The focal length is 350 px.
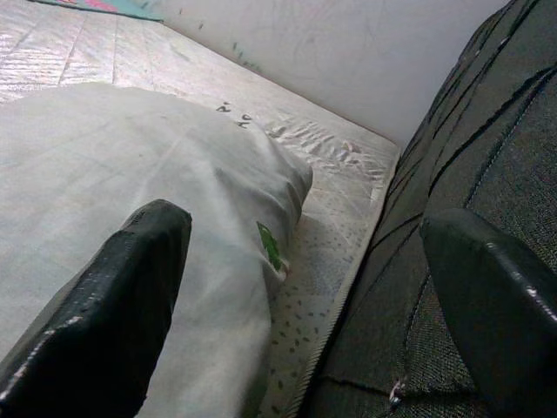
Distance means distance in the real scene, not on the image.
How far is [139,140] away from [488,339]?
0.910 feet

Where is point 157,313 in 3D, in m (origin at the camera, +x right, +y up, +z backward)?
(-0.026, -0.023, -0.074)

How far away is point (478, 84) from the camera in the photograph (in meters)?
0.500

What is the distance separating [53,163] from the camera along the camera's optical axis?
22.4 centimetres

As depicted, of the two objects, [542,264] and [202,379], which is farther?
[202,379]

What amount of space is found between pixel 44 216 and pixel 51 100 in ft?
0.442

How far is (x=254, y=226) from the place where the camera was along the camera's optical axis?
0.294 m

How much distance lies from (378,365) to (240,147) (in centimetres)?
25.5

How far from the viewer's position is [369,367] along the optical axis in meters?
0.232

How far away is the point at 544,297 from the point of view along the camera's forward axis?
0.203 feet

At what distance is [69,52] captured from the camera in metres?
0.827

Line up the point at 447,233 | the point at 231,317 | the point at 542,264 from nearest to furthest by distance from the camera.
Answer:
the point at 542,264, the point at 447,233, the point at 231,317

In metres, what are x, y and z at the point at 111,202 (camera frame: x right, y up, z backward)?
(-0.108, 0.002, -0.225)

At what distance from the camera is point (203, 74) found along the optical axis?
111.7 centimetres

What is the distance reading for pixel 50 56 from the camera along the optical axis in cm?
77.0

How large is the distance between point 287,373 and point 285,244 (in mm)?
130

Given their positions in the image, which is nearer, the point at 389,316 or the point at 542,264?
the point at 542,264

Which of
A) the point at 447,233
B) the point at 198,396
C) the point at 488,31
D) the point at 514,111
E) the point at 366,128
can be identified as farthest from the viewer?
the point at 366,128

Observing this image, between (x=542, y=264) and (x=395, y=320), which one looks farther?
(x=395, y=320)

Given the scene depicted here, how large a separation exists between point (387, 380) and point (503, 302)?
143mm

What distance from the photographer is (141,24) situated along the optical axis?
4.434 feet

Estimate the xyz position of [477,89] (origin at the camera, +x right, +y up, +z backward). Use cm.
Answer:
(27.1, 16.0, -48.6)

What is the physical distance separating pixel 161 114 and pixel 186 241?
0.270m
